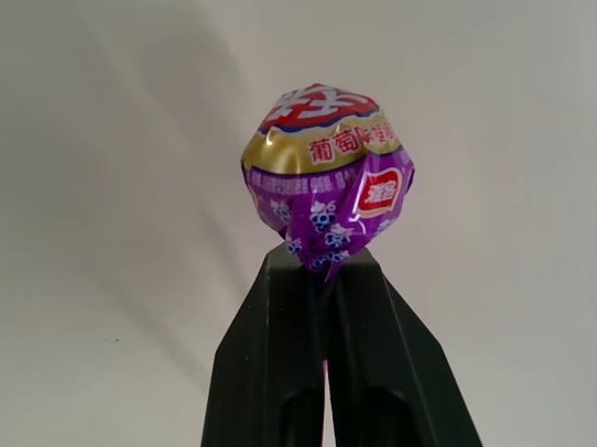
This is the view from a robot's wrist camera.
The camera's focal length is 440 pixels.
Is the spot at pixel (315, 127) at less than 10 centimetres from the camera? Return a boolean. True
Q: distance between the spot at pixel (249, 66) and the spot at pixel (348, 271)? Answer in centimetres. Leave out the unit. 7.0
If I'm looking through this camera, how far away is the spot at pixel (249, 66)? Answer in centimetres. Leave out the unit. 11.9
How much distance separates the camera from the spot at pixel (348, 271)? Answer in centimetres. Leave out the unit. 7.7
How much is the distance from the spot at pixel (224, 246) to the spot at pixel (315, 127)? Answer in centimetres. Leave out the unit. 5.9
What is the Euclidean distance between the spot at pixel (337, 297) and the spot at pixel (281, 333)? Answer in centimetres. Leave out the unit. 1.2
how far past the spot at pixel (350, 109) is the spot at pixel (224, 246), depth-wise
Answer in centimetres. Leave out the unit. 4.6
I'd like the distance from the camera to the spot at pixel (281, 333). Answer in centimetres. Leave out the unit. 6.6
